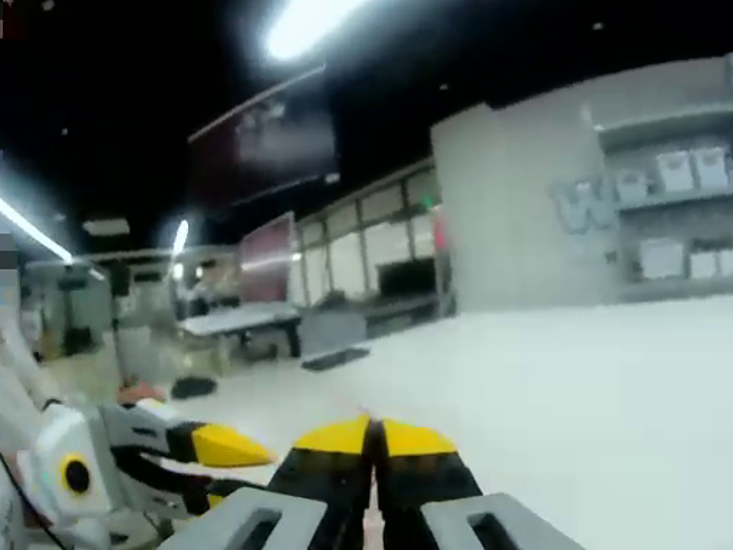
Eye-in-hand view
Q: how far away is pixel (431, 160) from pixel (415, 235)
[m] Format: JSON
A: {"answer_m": 1.08}
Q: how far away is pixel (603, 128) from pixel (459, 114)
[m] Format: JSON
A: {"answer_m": 1.66}
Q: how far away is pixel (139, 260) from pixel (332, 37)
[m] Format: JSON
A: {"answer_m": 4.22}
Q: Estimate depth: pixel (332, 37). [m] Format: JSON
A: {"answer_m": 1.79}
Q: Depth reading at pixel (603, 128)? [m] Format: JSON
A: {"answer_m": 1.43}
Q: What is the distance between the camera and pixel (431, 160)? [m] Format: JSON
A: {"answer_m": 3.84}
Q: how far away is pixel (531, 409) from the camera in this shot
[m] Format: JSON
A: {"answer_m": 0.31}
